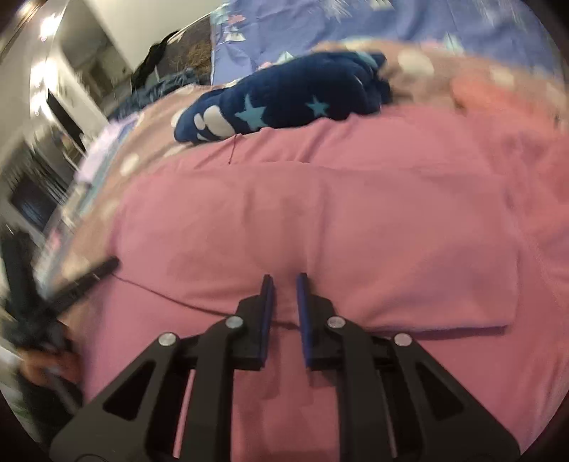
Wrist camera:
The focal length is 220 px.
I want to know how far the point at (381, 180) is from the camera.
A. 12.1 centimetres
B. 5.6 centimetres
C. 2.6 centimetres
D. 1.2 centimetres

A

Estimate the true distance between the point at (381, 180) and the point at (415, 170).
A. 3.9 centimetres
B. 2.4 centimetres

B

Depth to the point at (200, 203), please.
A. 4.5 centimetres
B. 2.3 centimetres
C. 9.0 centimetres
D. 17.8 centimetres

D

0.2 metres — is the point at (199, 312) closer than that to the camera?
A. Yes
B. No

A

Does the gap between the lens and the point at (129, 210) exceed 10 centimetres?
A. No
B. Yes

B

